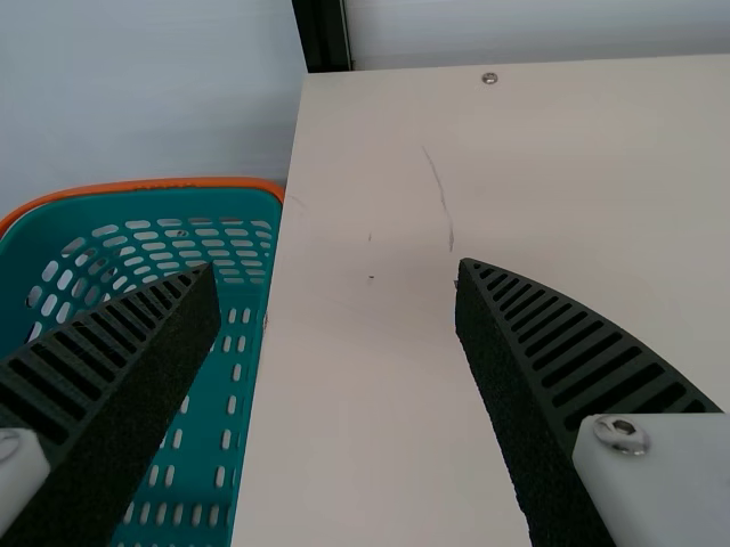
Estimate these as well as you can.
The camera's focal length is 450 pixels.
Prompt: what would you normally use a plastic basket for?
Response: holding or carrying things

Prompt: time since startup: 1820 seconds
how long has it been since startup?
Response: it's been 1820 seconds since startup.

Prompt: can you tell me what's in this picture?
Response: a gripper's two dark ridged fingers reach over a bare pale tabletop, with a teal plastic basket with an orange rim on the left.

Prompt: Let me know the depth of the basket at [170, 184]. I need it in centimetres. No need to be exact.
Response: That's 43 cm.

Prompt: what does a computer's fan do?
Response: keeps the parts cool

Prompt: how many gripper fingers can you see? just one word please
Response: two

